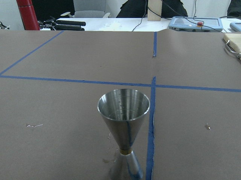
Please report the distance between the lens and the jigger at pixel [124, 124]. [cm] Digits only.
14.4

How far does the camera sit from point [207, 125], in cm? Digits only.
28.8

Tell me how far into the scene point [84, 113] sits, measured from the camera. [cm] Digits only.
32.4

